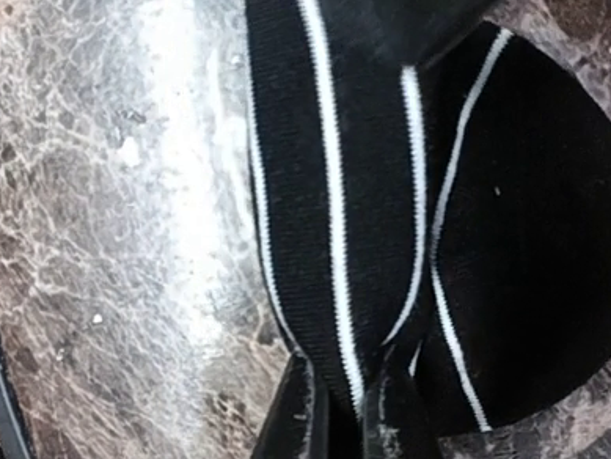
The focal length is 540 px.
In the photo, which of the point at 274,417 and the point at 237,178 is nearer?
the point at 274,417

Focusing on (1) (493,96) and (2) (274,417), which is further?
(1) (493,96)

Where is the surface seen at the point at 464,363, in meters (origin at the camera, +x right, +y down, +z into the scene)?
(0.028, 0.025, 0.093)

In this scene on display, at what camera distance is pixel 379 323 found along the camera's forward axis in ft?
0.252

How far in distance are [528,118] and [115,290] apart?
3.29 inches

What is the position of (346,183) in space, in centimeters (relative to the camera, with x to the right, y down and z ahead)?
(0.6, -0.6, 7.4)

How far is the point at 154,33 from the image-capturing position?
0.303 feet

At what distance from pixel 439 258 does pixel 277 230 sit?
0.029m

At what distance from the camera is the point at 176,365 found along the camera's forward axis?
4.04 inches

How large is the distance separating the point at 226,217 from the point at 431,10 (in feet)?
0.176

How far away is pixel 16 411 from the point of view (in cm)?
10.9

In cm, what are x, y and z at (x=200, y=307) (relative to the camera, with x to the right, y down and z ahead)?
(-2.0, 1.5, 10.0)

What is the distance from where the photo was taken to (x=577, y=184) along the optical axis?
0.089 metres

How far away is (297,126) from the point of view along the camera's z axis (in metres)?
0.075

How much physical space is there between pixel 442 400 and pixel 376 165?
0.157 feet

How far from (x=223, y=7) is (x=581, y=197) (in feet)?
0.243

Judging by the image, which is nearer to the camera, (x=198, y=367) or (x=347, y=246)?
(x=347, y=246)

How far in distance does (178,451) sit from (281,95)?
3.03 inches

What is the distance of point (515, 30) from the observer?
8.6 centimetres

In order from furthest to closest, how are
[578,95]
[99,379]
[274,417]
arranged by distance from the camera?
[99,379], [578,95], [274,417]

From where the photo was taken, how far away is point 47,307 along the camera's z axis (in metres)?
0.104

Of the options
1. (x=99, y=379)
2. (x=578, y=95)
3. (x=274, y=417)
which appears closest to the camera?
(x=274, y=417)

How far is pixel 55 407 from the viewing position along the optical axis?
0.108 meters
